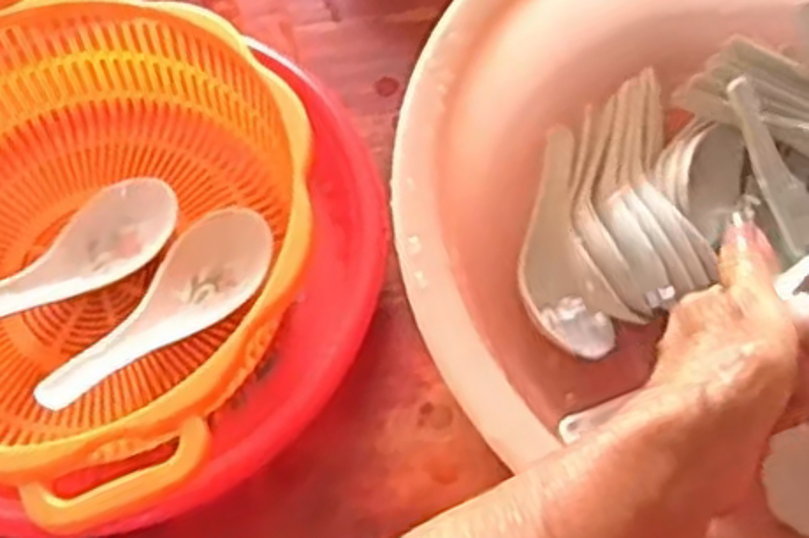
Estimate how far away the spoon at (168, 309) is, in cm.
49.5
